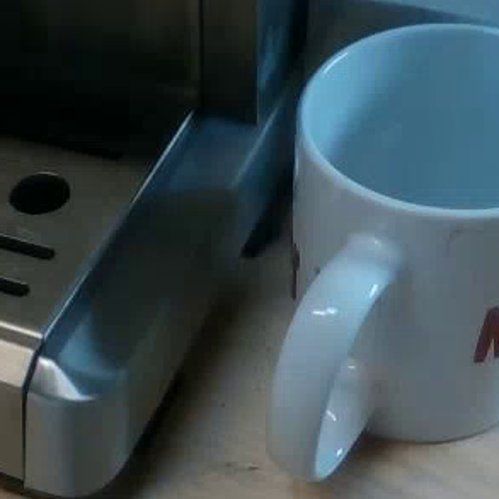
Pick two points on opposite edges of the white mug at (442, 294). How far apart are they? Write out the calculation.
Real span ≈ 12.1 cm
Opposite edges: (429, 440), (467, 26)
Apparent span = √((467 − 429)² + (440 − 26)²) = 416 px
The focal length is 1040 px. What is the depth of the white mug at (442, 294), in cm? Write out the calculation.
Depth = focal length × real span ÷ apparent span = 1040 × 12.1 ÷ 416 = 30.2 cm
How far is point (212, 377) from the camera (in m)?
0.349
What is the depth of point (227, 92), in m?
0.343
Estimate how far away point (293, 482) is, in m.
0.321
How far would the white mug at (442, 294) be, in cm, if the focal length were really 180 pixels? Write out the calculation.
Depth = focal length × real span ÷ apparent span = 180 × 12.1 ÷ 416 = 5.2 cm
